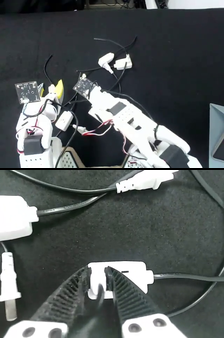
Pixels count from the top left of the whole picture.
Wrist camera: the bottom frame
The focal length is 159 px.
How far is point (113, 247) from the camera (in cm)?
14.4
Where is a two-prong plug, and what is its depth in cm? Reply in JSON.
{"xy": [9, 285], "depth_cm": 12.0}
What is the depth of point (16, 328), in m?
0.072
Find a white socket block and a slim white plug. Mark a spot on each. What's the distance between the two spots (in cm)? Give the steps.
White socket block: pixel (137, 274), depth ≈ 13.3 cm
Slim white plug: pixel (147, 182), depth ≈ 13.4 cm
Offset in the image plane ≈ 7.8 cm
Depth offset = 13.4 - 13.3 = 0.1 cm
Total distance = √(offset in the image plane² + depth offset²) = √(7.8² + 0.1²) = 7.8 cm
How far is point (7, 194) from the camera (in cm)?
13.4
